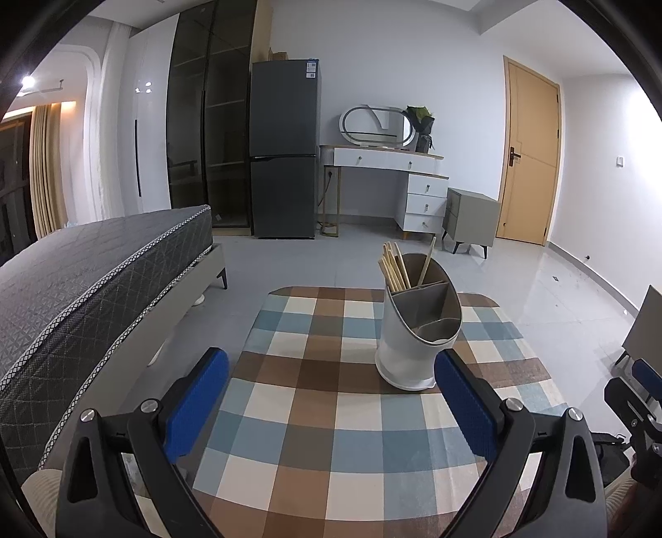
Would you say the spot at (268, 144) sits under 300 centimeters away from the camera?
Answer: yes
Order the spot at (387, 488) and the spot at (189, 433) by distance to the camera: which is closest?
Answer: spot at (189, 433)
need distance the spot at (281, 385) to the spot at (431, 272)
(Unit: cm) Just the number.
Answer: 28
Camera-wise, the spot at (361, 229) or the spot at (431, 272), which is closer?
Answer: spot at (431, 272)
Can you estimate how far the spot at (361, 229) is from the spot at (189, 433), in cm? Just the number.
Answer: 222
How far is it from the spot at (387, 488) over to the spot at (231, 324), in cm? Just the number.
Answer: 93
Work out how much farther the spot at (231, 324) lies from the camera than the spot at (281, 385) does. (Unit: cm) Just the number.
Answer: 66
